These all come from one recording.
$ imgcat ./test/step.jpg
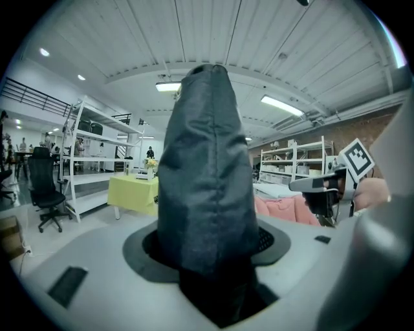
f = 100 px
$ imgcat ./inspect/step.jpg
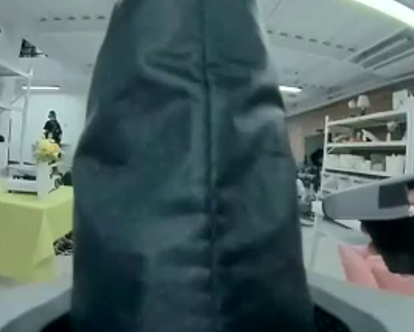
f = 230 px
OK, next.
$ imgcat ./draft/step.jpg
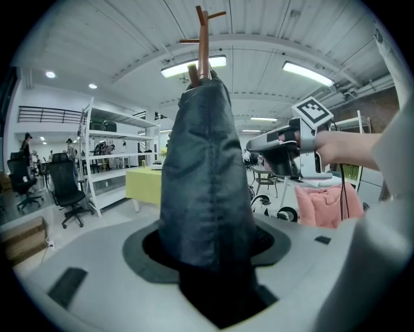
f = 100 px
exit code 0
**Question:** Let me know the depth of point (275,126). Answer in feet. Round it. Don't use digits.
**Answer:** fourteen feet

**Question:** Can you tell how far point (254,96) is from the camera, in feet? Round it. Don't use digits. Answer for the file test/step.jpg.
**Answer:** six feet

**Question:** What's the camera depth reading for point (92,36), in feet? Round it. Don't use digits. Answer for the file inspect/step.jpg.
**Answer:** ten feet

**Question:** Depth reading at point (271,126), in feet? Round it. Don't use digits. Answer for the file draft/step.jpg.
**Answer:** fourteen feet

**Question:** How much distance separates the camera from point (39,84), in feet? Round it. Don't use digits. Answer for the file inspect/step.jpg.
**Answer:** fifteen feet

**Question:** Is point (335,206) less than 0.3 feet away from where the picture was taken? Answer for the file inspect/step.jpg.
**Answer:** no

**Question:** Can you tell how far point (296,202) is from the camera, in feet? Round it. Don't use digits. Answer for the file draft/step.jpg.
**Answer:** five feet

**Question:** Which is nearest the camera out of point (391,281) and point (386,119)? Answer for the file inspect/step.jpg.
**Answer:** point (391,281)

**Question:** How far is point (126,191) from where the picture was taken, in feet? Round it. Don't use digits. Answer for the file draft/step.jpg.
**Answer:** four feet

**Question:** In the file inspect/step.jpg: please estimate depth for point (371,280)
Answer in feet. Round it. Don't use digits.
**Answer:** two feet

